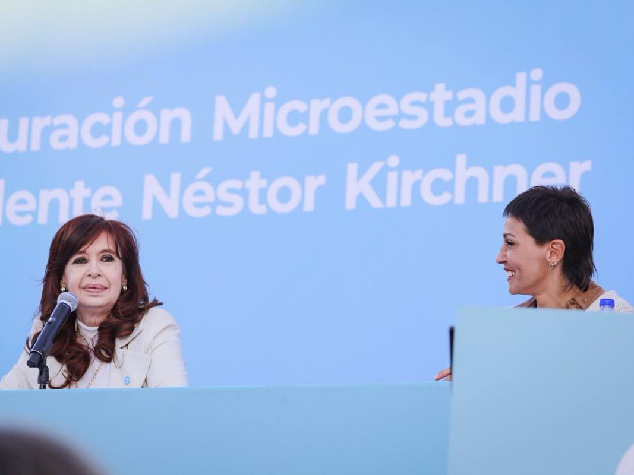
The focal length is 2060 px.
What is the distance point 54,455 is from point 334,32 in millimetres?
6085

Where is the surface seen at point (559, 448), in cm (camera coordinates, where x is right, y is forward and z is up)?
(33, 284, -29)

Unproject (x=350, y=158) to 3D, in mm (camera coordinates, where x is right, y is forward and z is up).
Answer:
(125, 7731, 298)

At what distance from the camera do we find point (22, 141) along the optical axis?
886 centimetres

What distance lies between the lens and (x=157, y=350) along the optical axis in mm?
6282

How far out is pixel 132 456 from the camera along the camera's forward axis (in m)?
3.82

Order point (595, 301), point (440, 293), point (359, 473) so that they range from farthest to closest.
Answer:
1. point (440, 293)
2. point (595, 301)
3. point (359, 473)

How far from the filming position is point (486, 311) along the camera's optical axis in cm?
286

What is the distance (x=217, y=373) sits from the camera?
7.86m

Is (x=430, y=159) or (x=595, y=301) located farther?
(x=430, y=159)

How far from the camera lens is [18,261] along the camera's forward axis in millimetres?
8679

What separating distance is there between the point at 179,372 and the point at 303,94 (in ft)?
6.92

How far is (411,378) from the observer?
7.22 m

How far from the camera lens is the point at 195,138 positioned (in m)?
8.28

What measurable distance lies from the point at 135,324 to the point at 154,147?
202cm

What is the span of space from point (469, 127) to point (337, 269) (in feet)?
2.46

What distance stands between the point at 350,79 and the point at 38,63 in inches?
70.0

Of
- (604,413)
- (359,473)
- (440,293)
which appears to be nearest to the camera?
(604,413)

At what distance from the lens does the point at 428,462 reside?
12.0 feet

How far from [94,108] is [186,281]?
0.96 metres

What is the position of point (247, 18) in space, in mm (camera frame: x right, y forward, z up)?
(-282, 8334, 889)

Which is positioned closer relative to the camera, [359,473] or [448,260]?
[359,473]

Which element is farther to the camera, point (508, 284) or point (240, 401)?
point (508, 284)
